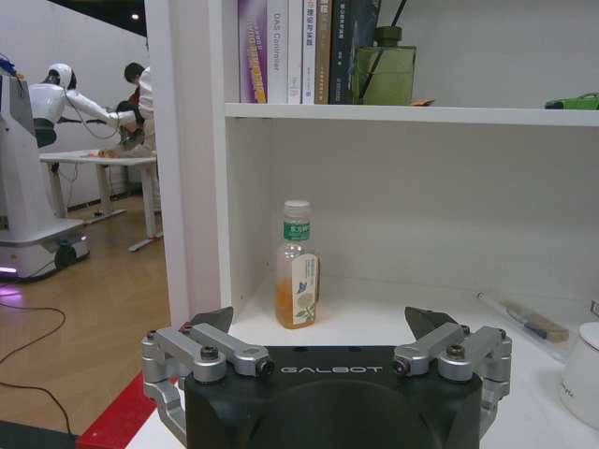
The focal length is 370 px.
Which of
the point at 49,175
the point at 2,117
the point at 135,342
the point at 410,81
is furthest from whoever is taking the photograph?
the point at 49,175

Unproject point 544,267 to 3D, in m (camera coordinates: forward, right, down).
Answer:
(0.711, 0.474, 0.072)

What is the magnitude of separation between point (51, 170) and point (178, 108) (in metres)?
3.213

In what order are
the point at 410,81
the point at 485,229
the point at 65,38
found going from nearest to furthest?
the point at 410,81 < the point at 485,229 < the point at 65,38

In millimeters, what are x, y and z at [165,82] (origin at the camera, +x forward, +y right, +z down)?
(755, -280, -304)

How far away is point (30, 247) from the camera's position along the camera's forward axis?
2.362 meters

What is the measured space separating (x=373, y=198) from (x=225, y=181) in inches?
12.95

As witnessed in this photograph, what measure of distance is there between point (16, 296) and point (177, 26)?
2.298 m

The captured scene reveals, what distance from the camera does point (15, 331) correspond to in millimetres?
1894

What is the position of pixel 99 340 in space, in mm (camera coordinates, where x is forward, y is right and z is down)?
(1831, -1009, 557)

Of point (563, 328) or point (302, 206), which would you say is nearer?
point (302, 206)

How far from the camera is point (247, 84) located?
549 millimetres

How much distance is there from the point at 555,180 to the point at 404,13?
404 millimetres

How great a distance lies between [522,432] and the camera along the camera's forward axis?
0.392 meters

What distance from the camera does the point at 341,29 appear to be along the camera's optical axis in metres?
0.497

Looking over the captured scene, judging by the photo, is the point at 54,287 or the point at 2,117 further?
the point at 54,287

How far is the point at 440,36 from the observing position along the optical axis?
0.637m

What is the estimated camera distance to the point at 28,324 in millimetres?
1965

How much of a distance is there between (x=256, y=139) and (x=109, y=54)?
16.097 feet

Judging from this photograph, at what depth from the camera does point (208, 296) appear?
0.888 metres

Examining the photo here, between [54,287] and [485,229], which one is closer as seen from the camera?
[485,229]

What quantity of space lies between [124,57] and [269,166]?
5046 mm

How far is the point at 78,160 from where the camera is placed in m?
3.009
